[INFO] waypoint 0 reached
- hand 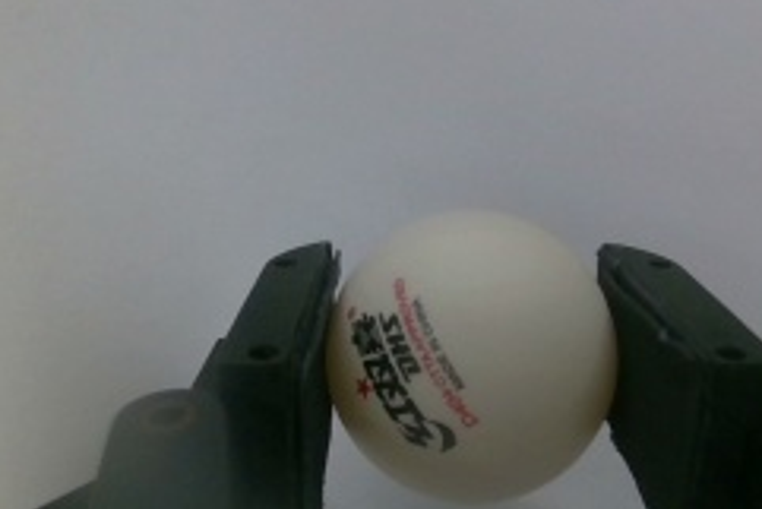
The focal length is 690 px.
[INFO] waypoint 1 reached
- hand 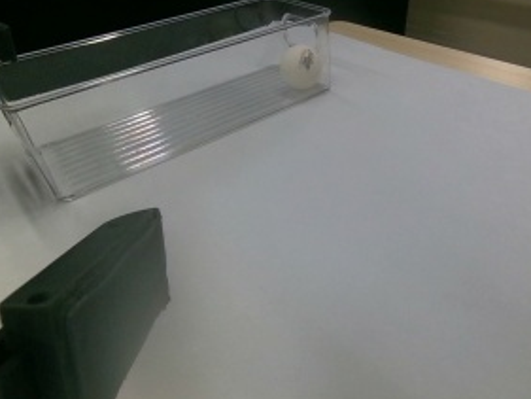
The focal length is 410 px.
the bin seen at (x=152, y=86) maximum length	24.8 cm.
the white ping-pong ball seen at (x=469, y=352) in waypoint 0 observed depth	7.3 cm.
